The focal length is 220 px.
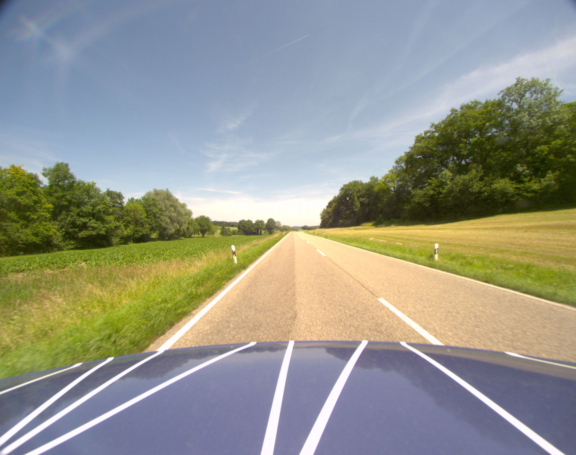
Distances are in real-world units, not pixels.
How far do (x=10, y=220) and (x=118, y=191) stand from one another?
31.2 metres

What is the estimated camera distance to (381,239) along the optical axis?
869 inches

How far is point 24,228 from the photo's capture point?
3665 cm

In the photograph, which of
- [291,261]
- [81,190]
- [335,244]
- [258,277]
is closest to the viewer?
[258,277]

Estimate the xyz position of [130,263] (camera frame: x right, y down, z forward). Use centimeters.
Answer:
(-1399, 323, 1979)

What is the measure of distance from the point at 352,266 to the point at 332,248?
822cm

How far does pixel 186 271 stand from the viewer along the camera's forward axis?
11.2 metres

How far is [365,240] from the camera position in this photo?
78.7 ft

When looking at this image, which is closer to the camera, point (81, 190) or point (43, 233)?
point (43, 233)

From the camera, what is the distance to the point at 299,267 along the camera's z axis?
9500 millimetres

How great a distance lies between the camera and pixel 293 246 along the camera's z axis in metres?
20.0

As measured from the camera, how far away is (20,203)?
1477 inches

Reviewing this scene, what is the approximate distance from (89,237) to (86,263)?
39.8m

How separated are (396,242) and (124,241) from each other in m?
77.6

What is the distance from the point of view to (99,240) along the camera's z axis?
5348 centimetres

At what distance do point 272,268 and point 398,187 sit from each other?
229 feet

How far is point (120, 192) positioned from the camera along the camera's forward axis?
65.2m

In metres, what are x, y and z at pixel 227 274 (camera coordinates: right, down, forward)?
(-2.12, 1.68, 7.79)

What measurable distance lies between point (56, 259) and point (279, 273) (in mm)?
32986

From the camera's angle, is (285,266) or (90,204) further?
(90,204)

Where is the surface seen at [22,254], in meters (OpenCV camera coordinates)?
(-43.27, 4.49, 36.65)

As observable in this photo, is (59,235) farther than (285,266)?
Yes

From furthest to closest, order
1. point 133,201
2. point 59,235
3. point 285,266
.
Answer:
point 133,201, point 59,235, point 285,266
